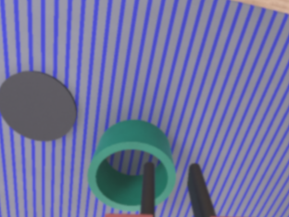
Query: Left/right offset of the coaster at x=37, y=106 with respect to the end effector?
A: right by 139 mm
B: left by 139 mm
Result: B: left by 139 mm
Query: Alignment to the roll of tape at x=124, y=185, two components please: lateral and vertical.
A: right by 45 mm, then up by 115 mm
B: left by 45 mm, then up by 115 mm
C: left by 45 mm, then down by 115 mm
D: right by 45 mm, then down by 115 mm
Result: C: left by 45 mm, then down by 115 mm
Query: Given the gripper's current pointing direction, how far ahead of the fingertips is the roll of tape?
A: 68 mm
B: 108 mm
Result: B: 108 mm
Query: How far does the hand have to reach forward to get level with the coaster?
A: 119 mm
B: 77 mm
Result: A: 119 mm
